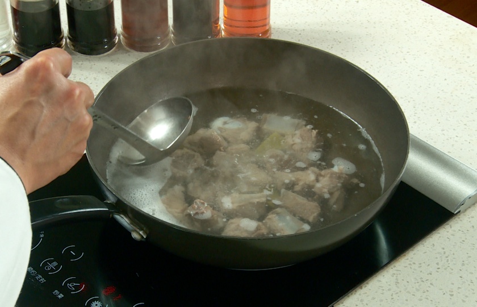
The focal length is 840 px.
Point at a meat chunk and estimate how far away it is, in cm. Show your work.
Pixel: (284, 223)
Edges: (265, 219), (309, 228)
Span in the image = √((309 - 265)² + (228 - 219)²) = 45 px
Actual span ≈ 3.9 cm
Depth = focal length × actual span / span in the image = 840 × 3.9 / 45 = 72.8 cm
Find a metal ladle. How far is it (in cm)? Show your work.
Pixel: (150, 131)
Edges: (120, 137), (195, 113)
Span in the image = √((195 - 120)² + (137 - 113)²) = 79 px
Actual span ≈ 7.7 cm
Depth = focal length × actual span / span in the image = 840 × 7.7 / 79 = 81.9 cm
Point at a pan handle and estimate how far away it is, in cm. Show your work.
Pixel: (79, 212)
Edges: (29, 206), (146, 232)
Span in the image = √((146 - 29)² + (232 - 206)²) = 120 px
Actual span ≈ 9.2 cm
Depth = focal length × actual span / span in the image = 840 × 9.2 / 120 = 64.4 cm
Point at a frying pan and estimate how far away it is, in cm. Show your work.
Pixel: (250, 74)
Edges: (91, 133), (409, 135)
Span in the image = √((409 - 91)² + (135 - 133)²) = 318 px
Actual span ≈ 31.3 cm
Depth = focal length × actual span / span in the image = 840 × 31.3 / 318 = 82.7 cm
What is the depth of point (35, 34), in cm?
86.0
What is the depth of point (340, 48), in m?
0.946
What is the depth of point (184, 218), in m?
0.715
